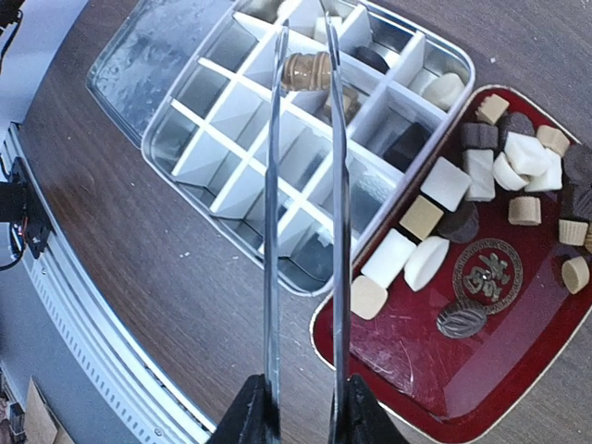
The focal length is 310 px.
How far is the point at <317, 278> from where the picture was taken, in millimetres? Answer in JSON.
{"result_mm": 228}

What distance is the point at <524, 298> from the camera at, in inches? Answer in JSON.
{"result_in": 7.2}

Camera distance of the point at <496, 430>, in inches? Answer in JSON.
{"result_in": 7.2}

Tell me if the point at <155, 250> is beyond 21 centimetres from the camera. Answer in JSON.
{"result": true}

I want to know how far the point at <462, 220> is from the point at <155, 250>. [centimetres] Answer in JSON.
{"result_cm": 26.4}

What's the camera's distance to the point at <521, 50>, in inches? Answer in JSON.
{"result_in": 7.4}

